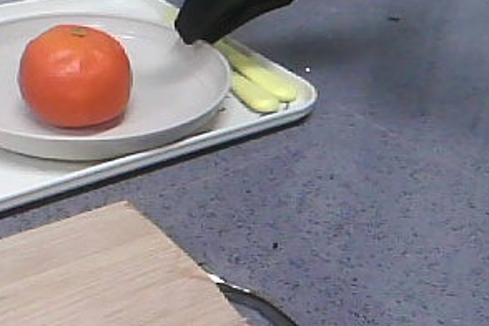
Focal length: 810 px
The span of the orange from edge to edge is 0.069 meters.
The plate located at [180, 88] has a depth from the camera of 0.587 meters.
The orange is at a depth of 0.488 meters.
